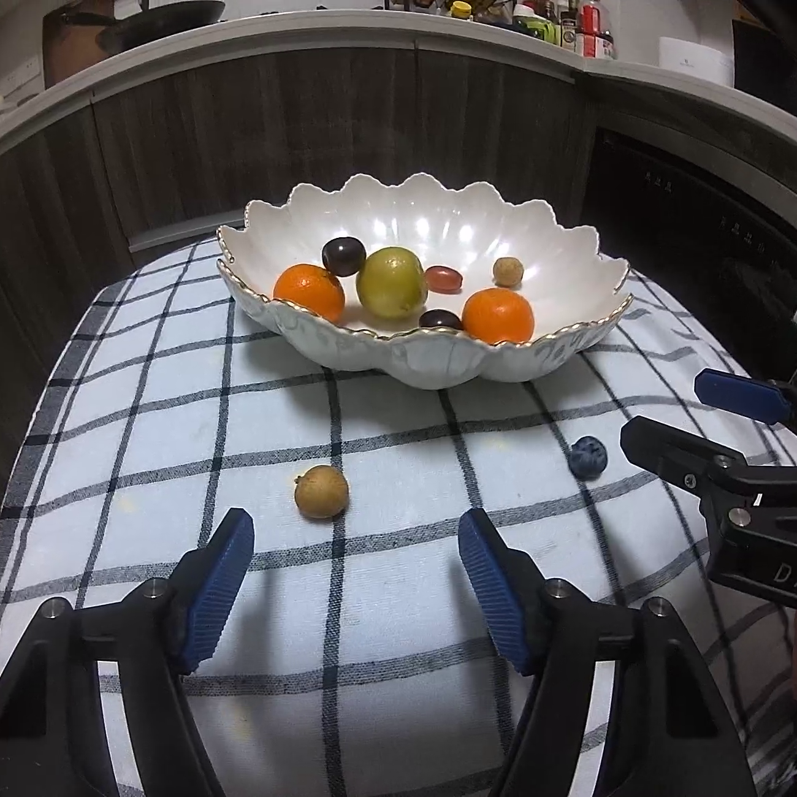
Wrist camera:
The true width of the small tan round fruit at (320,488) is 22 mm.
In terms of distance to the camera, between the checked cloth at (354,674) and the green fruit at (392,289) the larger belongs to the green fruit.
The segment joining the checked cloth at (354,674) and the white scalloped bowl at (572,286) has a length of 284 mm.
